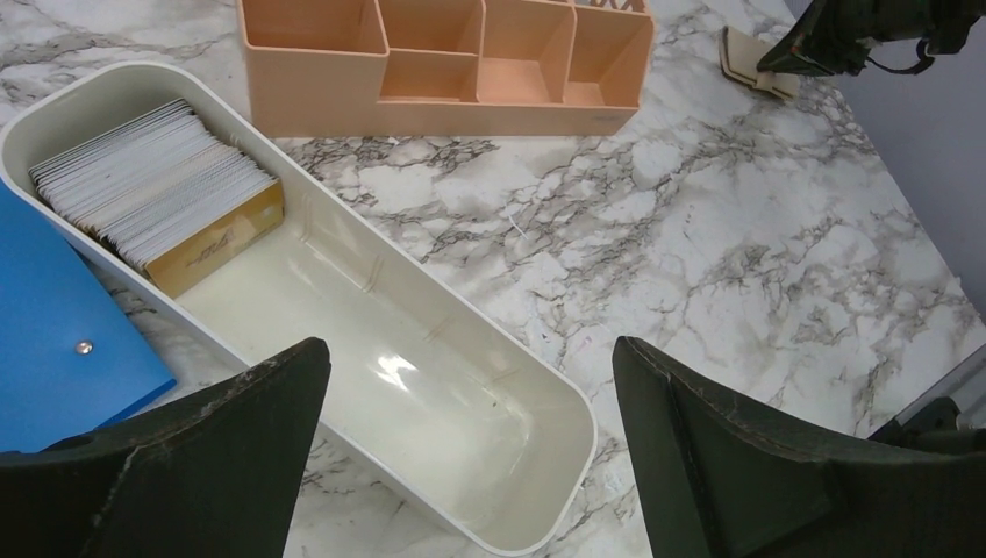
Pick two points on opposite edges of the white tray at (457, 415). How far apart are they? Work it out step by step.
Real size ≈ 33.7 cm
Edges: (52, 95), (564, 511)
Size in the image = √((564 - 52)² + (511 - 95)²) = 660 px
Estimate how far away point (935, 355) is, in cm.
56.7
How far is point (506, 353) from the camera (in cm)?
31.1
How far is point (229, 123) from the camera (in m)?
0.285
